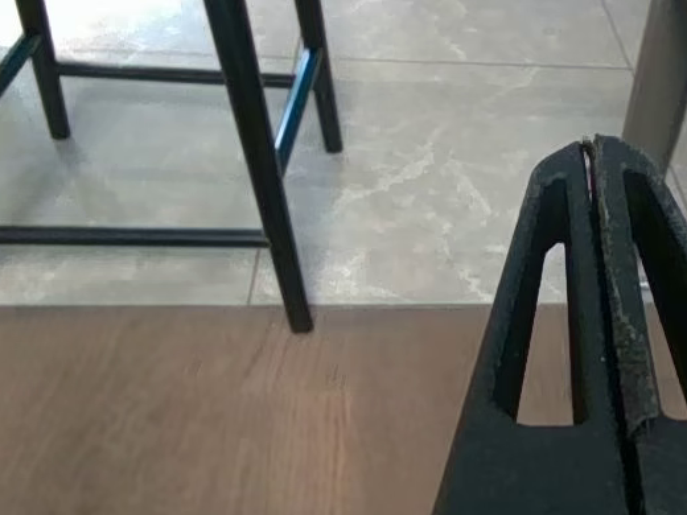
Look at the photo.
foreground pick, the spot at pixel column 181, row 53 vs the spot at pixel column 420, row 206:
spot at pixel column 420, row 206
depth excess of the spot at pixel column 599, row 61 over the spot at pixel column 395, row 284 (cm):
43
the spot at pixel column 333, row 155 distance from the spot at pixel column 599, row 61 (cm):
58
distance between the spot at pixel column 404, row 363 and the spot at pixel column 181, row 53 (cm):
83
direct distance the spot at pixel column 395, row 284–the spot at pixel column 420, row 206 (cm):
17
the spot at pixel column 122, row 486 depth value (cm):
95
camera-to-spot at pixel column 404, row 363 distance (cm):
104
